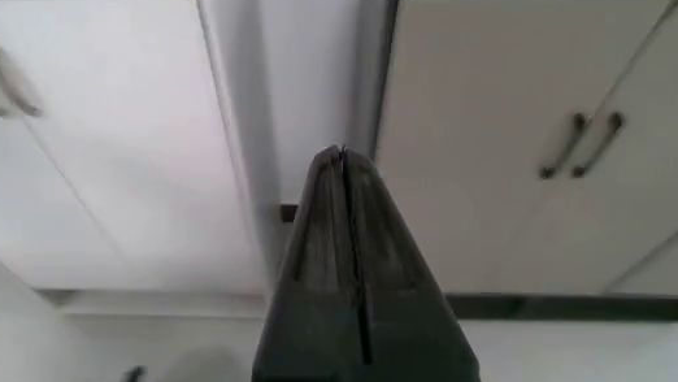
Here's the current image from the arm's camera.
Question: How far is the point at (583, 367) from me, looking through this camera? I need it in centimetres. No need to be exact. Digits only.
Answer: 111

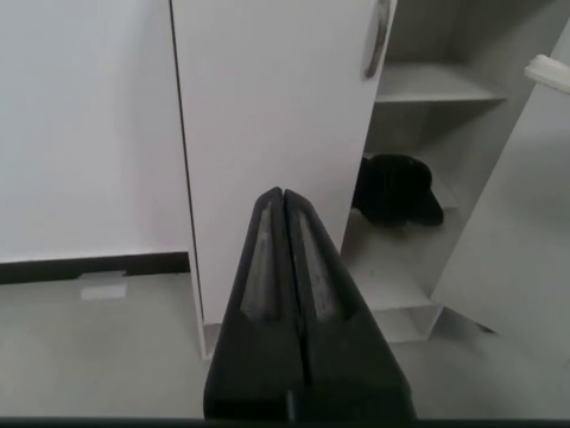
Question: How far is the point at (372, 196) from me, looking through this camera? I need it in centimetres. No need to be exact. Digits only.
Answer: 82

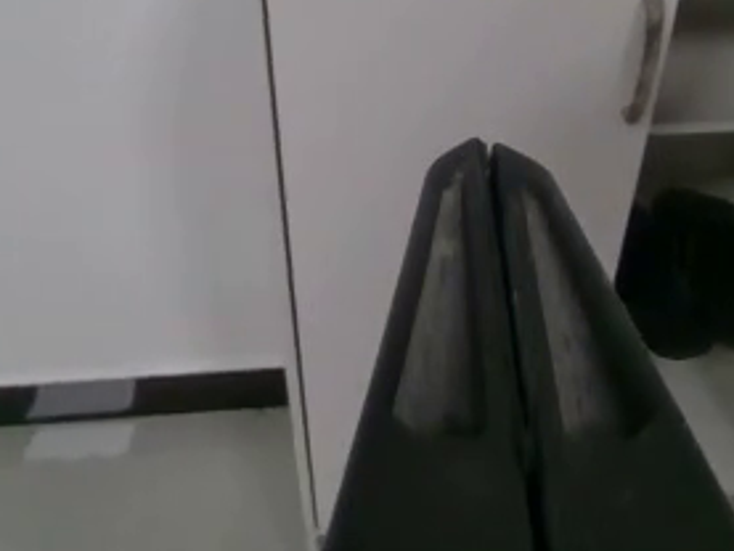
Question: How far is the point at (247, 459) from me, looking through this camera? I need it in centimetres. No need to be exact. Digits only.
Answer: 127

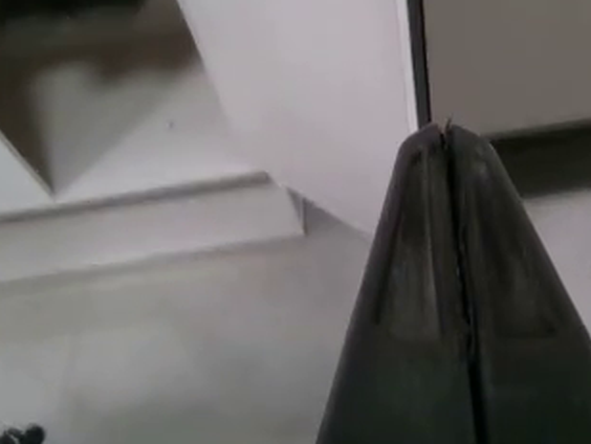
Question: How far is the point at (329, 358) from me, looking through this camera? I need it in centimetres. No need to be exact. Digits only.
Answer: 84

